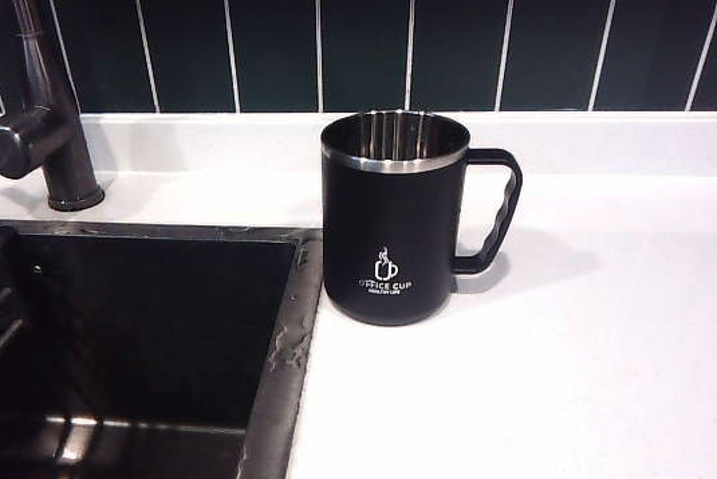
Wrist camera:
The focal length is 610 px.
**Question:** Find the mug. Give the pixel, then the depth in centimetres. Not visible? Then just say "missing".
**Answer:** (394, 220), 33.6 centimeters

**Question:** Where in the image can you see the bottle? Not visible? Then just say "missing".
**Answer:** missing

